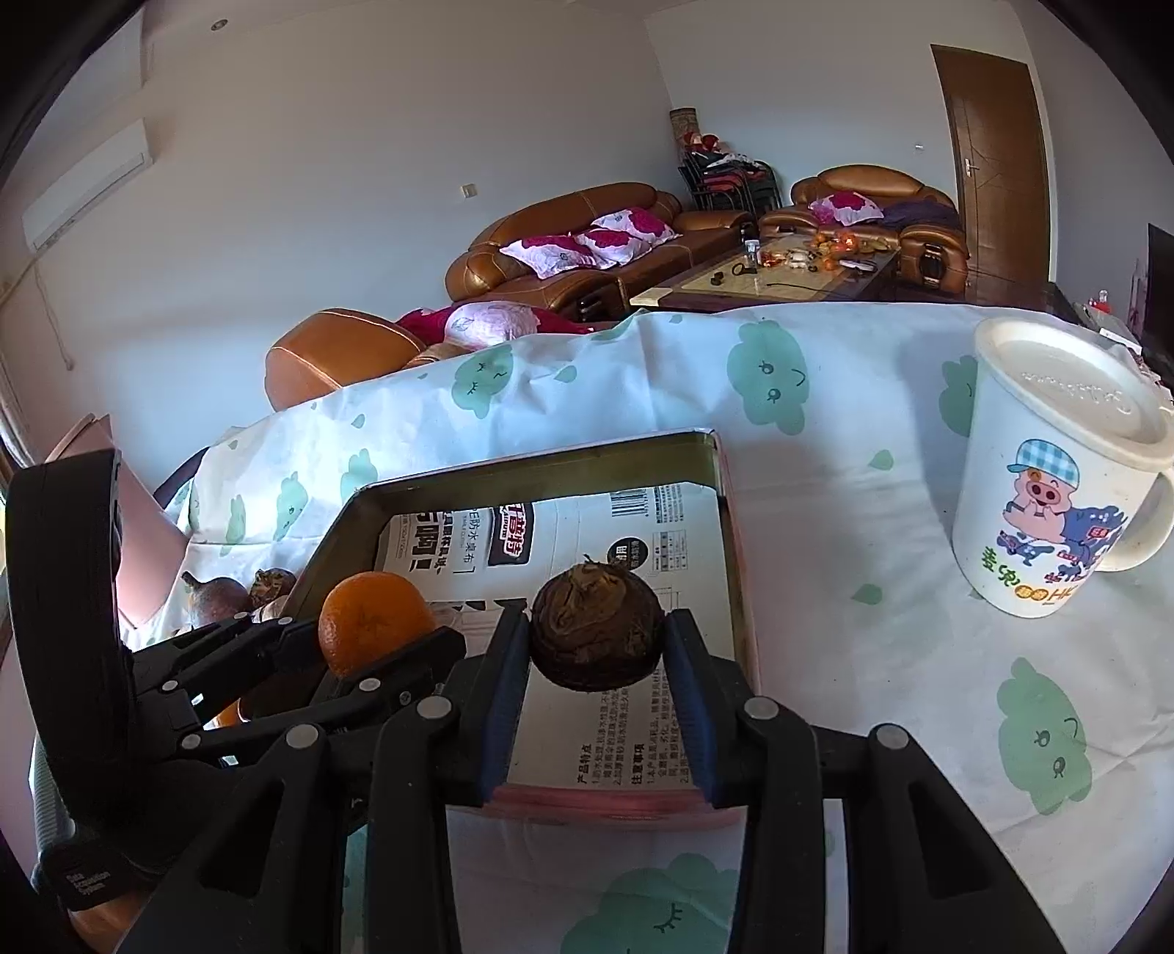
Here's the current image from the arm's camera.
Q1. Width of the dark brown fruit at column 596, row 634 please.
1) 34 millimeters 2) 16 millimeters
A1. 1) 34 millimeters

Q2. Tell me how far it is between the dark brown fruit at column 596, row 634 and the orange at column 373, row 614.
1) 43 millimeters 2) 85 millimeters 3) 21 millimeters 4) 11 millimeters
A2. 2) 85 millimeters

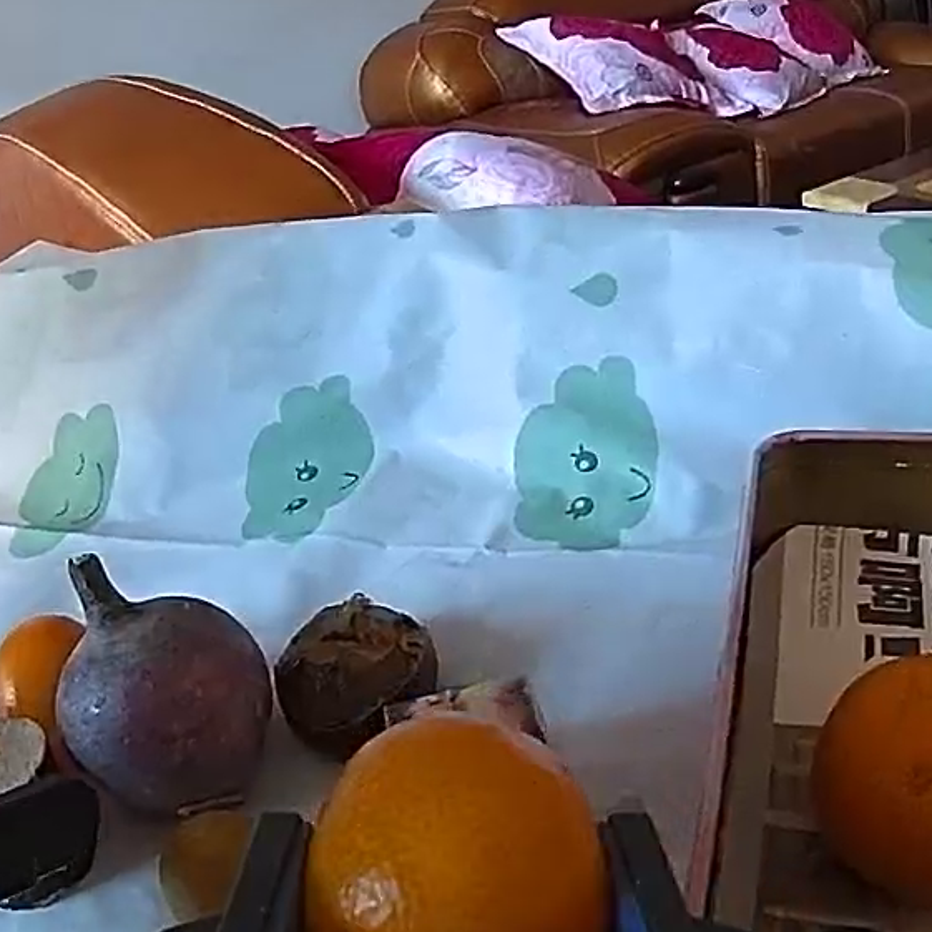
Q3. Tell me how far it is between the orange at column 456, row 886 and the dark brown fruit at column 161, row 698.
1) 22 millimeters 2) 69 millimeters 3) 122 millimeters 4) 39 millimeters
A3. 3) 122 millimeters

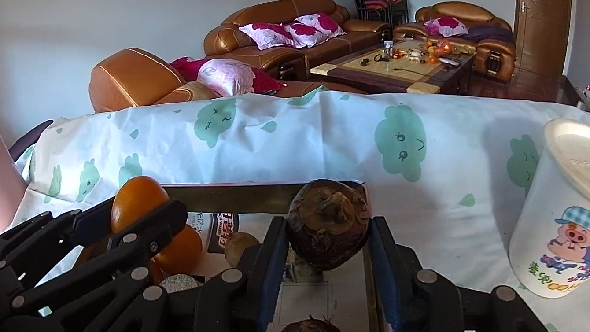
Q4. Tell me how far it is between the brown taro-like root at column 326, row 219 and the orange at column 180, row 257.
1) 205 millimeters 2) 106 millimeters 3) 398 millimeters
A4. 2) 106 millimeters

